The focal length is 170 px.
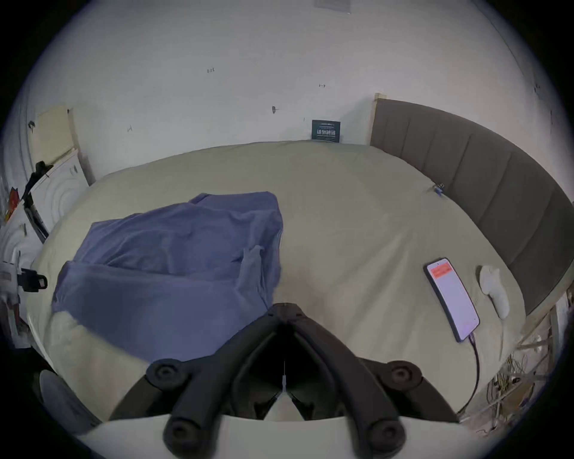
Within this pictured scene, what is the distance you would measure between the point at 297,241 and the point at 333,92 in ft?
3.15

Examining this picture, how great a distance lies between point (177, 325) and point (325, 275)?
21.4cm

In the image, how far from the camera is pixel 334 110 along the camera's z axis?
818 millimetres

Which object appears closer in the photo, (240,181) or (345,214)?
(345,214)

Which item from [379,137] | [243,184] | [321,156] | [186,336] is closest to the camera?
[186,336]

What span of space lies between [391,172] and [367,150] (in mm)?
292

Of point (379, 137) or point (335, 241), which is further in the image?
point (379, 137)

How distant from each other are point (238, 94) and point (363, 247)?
97.5cm

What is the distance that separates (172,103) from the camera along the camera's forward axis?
26.06 inches

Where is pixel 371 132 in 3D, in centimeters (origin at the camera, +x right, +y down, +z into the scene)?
(52.7, -60.7, 86.7)

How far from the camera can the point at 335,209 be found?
358 mm

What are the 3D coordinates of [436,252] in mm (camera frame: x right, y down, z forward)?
(298, 46, 251)

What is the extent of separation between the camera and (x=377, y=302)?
20.6 cm

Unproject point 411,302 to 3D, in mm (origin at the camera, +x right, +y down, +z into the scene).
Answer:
(189, 111, 198)

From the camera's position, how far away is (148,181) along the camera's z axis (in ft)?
1.79

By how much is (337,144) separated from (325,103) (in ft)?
0.89

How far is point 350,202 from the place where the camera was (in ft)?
1.24

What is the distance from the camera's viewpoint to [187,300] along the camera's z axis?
0.18 meters

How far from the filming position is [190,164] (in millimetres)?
637

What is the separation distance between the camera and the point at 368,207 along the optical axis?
36.1 cm

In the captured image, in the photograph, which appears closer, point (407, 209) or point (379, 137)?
point (407, 209)

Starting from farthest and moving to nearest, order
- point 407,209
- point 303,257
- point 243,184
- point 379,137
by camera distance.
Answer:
point 379,137
point 243,184
point 407,209
point 303,257

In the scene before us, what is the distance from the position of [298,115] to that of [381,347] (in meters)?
1.05
